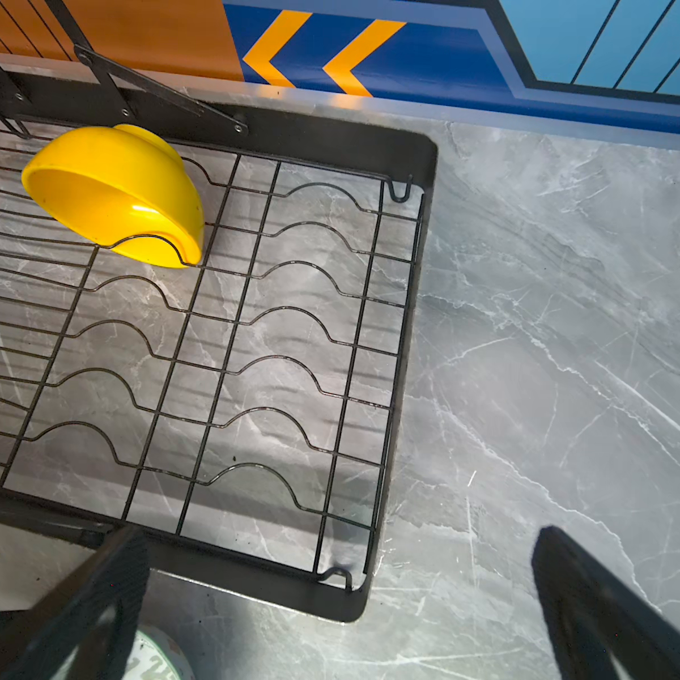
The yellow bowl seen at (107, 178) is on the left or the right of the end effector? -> left
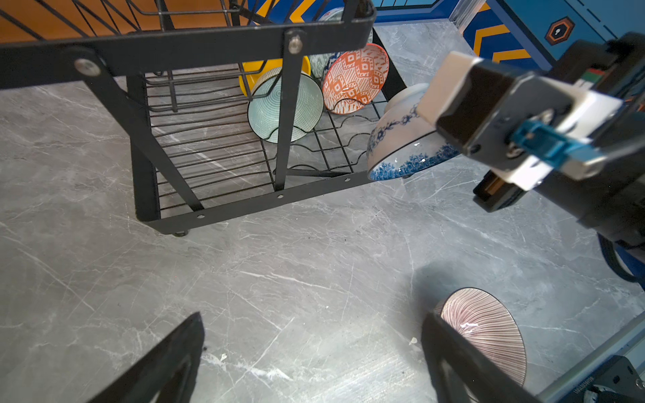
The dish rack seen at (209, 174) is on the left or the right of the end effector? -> left
